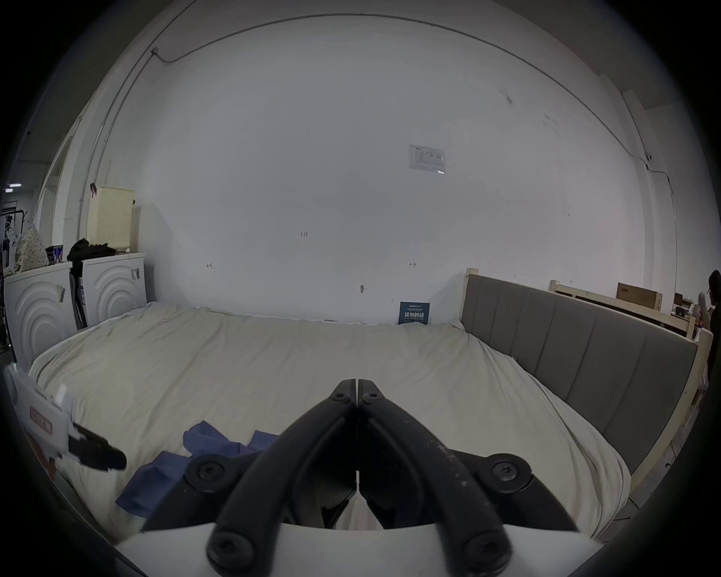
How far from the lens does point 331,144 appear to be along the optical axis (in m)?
1.035

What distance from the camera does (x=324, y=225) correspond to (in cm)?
111.8

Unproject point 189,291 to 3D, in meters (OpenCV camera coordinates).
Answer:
(-1.180, 0.018, 1.158)

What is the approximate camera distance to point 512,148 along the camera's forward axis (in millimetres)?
1029

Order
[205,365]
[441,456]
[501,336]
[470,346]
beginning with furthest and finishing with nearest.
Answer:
[470,346] > [501,336] > [205,365] > [441,456]

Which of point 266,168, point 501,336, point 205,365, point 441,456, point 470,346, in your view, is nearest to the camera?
point 441,456

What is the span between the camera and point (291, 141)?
102.1 centimetres

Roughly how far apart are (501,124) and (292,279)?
1.789 meters

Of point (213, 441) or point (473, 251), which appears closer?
point (213, 441)

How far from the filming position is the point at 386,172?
107.5 cm

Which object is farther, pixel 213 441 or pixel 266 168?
pixel 266 168

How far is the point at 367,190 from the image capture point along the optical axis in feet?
3.581

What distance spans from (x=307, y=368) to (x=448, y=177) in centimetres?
122.5

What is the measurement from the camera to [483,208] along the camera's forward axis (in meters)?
1.114

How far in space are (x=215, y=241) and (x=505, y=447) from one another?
1589mm

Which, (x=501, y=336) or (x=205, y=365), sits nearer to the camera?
(x=205, y=365)

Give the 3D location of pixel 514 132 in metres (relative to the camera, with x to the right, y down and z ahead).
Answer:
(1.126, -1.144, 1.003)

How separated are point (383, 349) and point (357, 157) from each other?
3.312ft

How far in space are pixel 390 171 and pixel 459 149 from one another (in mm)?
492

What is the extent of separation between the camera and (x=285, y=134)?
1010 millimetres

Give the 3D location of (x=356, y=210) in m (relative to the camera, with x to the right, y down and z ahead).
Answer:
(-0.023, -0.425, 1.110)

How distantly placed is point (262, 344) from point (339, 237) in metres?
0.678

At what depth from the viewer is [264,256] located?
1136 mm
